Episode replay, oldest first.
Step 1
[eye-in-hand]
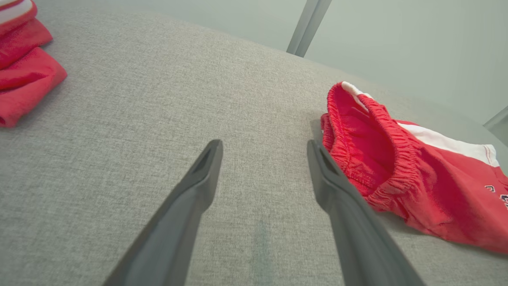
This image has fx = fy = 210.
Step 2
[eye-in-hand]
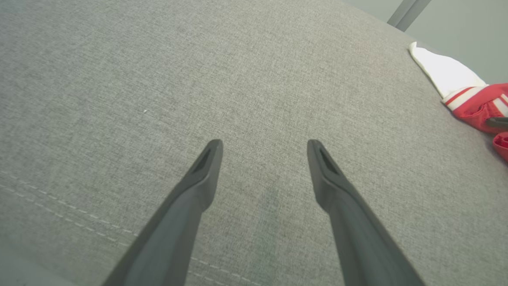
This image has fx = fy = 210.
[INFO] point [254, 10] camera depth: 23.0 centimeters
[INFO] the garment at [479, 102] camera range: 21.3 centimeters
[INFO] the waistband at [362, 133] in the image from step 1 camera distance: 19.5 centimeters
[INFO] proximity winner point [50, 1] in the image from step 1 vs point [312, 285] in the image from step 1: Point [312, 285] in the image from step 1
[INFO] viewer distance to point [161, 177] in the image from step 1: 14.8 centimeters
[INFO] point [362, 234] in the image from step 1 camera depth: 6.3 centimeters
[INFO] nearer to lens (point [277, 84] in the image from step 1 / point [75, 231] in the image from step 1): Point [75, 231] in the image from step 1
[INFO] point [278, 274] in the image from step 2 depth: 12.3 centimeters
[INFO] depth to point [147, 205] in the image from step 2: 12.0 centimeters
